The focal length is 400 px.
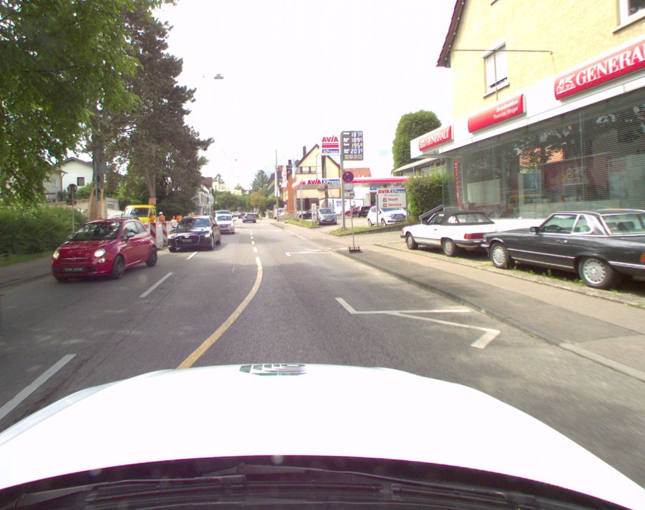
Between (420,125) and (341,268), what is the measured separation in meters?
67.3

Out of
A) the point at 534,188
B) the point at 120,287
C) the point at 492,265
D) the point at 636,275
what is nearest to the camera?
the point at 636,275

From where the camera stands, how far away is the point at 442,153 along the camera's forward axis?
1604 centimetres

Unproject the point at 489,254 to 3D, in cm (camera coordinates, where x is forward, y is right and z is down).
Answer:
(1038, 391, -7)

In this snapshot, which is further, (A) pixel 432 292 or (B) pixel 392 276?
(B) pixel 392 276

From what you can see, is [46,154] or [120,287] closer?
[120,287]

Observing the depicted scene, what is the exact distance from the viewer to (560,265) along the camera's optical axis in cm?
825

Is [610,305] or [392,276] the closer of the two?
[610,305]

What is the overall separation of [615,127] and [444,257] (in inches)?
261

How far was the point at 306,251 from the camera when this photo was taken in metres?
15.9

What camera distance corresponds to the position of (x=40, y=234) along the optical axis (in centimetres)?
1398

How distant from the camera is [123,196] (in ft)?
137

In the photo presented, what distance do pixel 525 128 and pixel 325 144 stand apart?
1499 cm

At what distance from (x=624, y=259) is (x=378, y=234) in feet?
53.6

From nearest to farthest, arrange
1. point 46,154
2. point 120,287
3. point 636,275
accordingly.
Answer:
point 636,275
point 120,287
point 46,154

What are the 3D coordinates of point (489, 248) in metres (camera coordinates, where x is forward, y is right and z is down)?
(10.33, 3.90, -0.22)

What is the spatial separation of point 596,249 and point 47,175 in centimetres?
1668

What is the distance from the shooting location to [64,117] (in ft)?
38.0

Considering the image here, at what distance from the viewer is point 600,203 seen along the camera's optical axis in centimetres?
977

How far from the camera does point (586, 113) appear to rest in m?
10.2

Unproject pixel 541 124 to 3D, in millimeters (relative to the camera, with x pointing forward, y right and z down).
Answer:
(11308, 5718, -3472)

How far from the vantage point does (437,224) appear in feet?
42.4

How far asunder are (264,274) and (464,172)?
9.97 m
